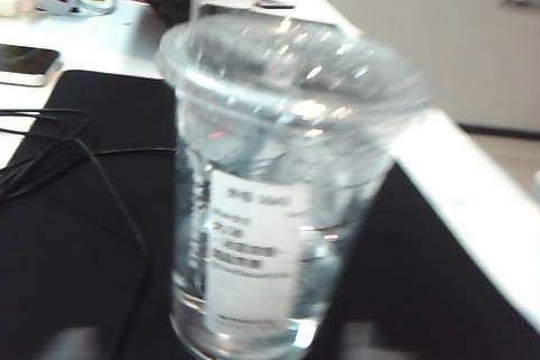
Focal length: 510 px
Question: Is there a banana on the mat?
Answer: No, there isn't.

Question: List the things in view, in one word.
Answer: Cup, phone, cable, mat, label, desk

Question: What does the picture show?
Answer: A clear plastic cup with a white printed label stands on a black mat on a white desk, with a phone and black cables nearby.

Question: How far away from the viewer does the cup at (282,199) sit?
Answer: 15.7 cm

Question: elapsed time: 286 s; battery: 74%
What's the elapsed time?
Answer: The elapsed time is 286 s.

